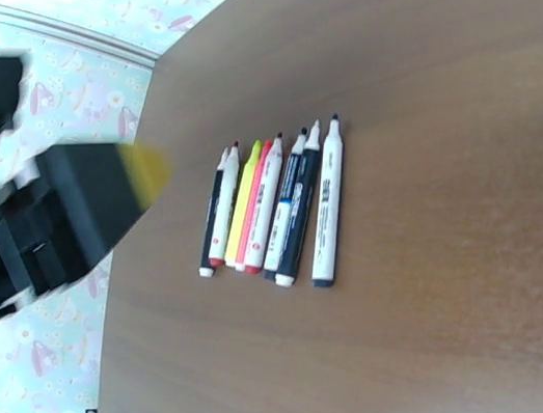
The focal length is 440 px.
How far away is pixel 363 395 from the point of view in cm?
26.9

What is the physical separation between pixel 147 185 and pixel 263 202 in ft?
0.627

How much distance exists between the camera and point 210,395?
0.408 meters

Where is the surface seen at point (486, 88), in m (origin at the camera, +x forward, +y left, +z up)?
(0.252, -0.137, 0.081)

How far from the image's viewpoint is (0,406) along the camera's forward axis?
61.7 cm

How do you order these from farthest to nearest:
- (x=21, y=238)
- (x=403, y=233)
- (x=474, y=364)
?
(x=403, y=233)
(x=474, y=364)
(x=21, y=238)

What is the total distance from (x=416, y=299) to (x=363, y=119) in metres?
0.148

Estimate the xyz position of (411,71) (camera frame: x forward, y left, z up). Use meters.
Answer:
(0.307, -0.103, 0.105)

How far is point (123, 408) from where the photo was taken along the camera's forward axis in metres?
0.587

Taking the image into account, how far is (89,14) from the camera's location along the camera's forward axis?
728 millimetres

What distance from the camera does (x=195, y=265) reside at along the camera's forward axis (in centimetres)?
48.9

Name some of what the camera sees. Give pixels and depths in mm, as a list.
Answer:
- pens (271, 205): 389 mm

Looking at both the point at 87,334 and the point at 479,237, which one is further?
the point at 87,334

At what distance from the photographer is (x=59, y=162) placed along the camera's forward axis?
0.179m

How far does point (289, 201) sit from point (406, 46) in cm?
16.0

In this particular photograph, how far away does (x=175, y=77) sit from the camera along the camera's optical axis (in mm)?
709

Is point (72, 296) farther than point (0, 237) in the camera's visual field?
Yes

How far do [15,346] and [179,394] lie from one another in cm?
41.5
